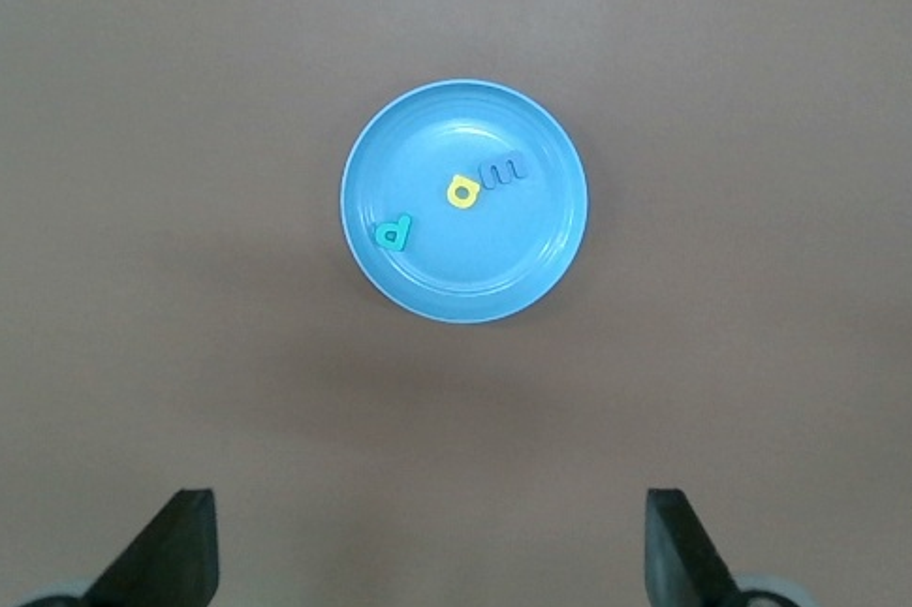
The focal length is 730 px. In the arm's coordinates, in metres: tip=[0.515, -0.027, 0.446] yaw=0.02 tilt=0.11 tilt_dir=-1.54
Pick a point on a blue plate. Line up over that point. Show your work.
Blue plate: pixel (493, 271)
Going straight down, the gripper lands at: (466, 198)
Gap right in the picture ≈ 0.022 m
Gap up in the picture ≈ -0.061 m
Picture right, in the arm's axes = (cos(yaw), sin(yaw)) = (cos(0.02), sin(0.02)) = (1.000, 0.020)
Picture up, in the arm's axes = (-sin(yaw), cos(yaw)) = (-0.020, 1.000)
Move = gap right × picture right + gap up × picture up = 0.022 × (1.000, 0.020) + (-0.061) × (-0.020, 1.000) = (0.023, -0.061) m
Target = tip + move = (0.515, -0.027) + (0.023, -0.061) = (0.538, -0.088) m
Length of the move = √(0.023² + (-0.061)²) = 0.065 m
Lined up to begin with (within 0.02 m)? 0.065 ≥ 0.02, so no
